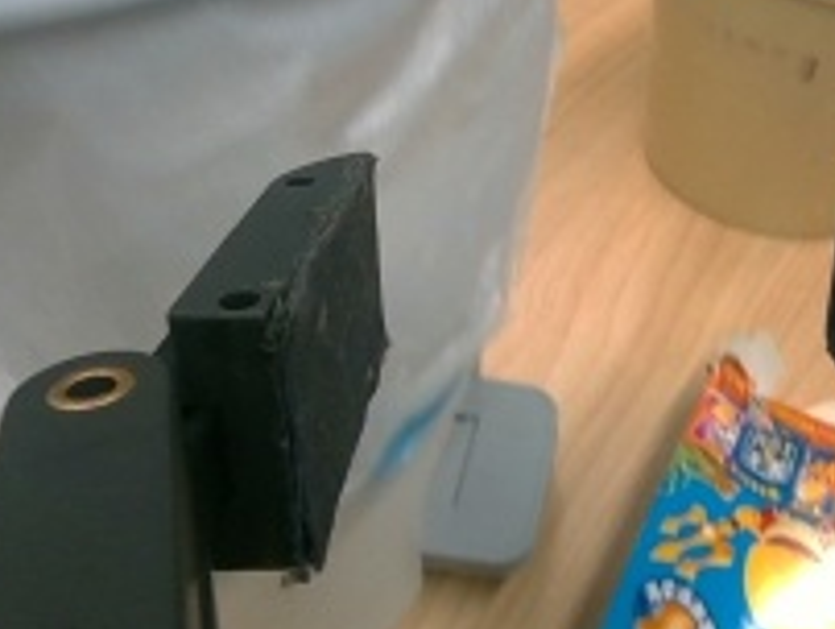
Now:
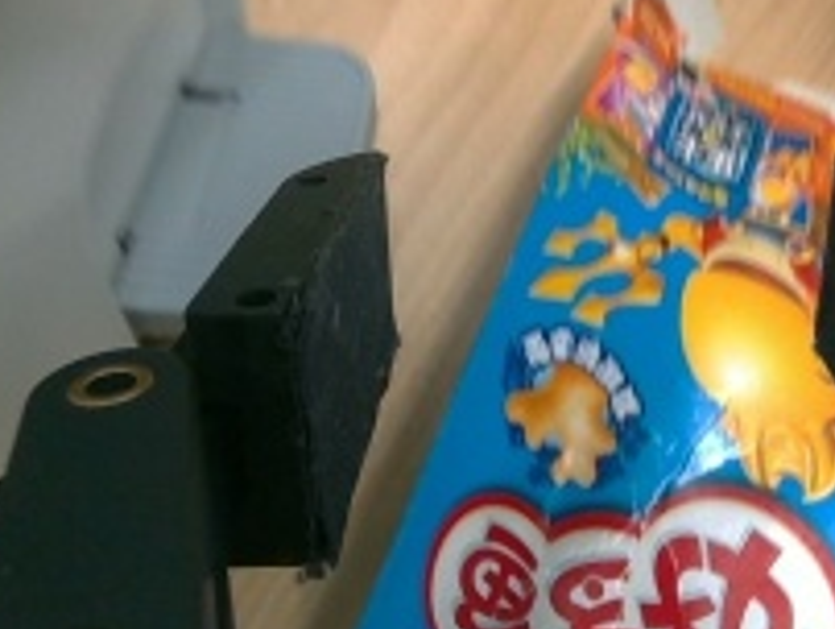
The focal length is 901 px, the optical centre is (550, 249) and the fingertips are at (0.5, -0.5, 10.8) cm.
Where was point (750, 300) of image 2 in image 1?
[790, 564]
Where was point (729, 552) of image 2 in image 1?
out of view
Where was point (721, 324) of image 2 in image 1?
[770, 580]
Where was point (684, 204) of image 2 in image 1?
[749, 499]
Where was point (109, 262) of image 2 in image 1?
[414, 524]
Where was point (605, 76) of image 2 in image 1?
[700, 414]
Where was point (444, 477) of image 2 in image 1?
out of view
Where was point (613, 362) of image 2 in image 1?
[700, 602]
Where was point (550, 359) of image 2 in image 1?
[661, 599]
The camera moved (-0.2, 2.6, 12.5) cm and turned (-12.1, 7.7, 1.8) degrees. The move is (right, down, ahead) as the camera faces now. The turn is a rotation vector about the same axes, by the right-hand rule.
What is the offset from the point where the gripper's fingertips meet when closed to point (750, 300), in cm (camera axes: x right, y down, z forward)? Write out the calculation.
Match in image 1: (790, 564)
Lens distortion: small
With the camera's turn undone = (790, 564) rotated by (12.1, -7.7, -1.8) degrees = (662, 352)
Disparity in x = 662 - 750 = -88 px
Pixels from centre = 662 - 550 = 112 px
Depth = (focal length * move right - pixels from centre * move ahead) / disparity = (901 * (-0.2) - 112 * 12.5) / (-88) = (-180.2 - 1400) / (-88) = -1580.2 / (-88) = 18.0 cm
Right of the camera = (x - centre x) * depth / focal length = (750 - 550) * 18.0 / 901 = 4.0 cm
Down from the camera = (y - centre y) * depth / focal length = (300 - 249) * 18.0 / 901 = 1.0 cm
Offset = (right, down, depth) - fingertips = (4.0, 1.0, 18.0) - (0.5, -0.5, 10.8) = (3.5, 1.5, 7.2) cm
If I closed now, would that point be between the fingertips? no
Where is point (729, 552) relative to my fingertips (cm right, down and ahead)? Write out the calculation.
Match in image 1: out of view, so can't triangulate
Estimated depth ≈ 15.5 cm
Right of the camera = (x - centre x) * depth / focal length = (729 - 550) * 15.5 / 901 = 3.1 cm
Down from the camera = (y - centre y) * depth / focal length = (552 - 249) * 15.5 / 901 = 5.2 cm
Offset = (right, down, depth) - fingertips = (3.1, 5.2, 15.5) - (0.5, -0.5, 10.8) = (2.6, 5.7, 4.7) cm
If I closed now, would that point be between the fingertips? no
